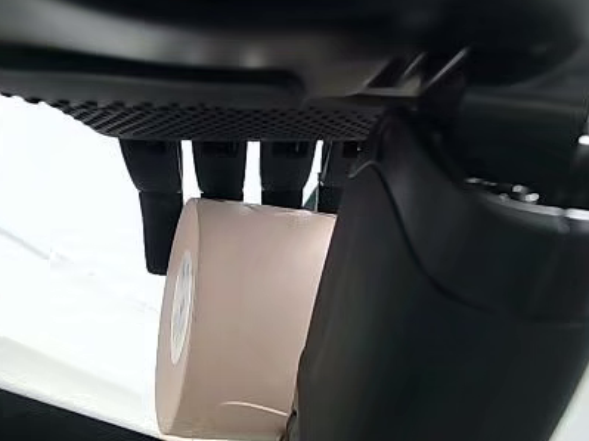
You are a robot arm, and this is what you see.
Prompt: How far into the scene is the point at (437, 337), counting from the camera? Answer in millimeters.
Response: 62 millimeters

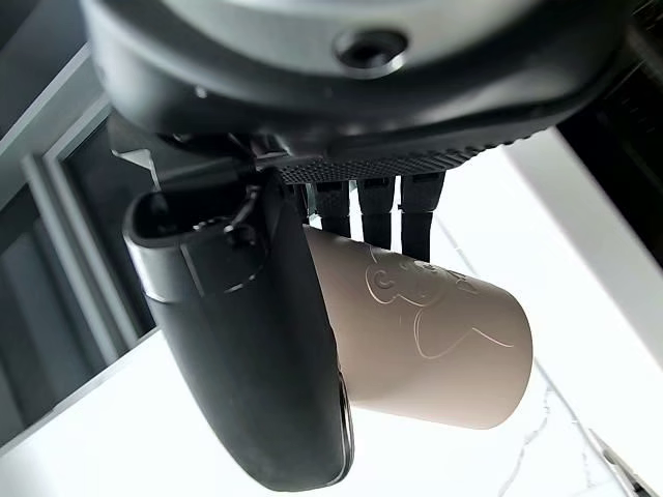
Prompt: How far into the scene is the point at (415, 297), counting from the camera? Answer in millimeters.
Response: 123 millimeters

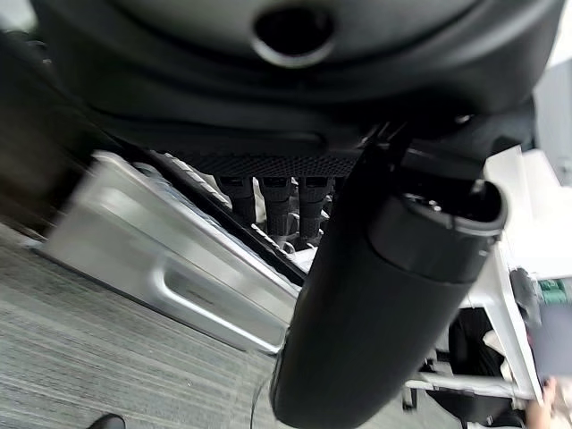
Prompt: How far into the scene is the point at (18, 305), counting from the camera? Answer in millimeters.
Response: 506 millimeters

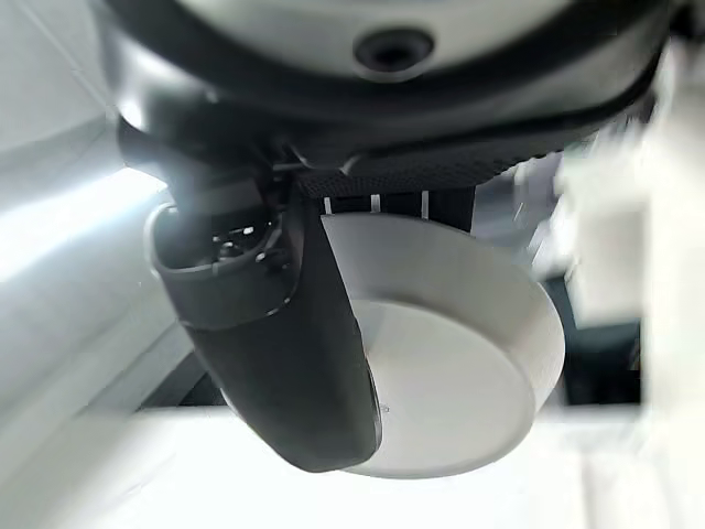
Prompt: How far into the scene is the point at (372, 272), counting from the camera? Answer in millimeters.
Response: 111 millimeters

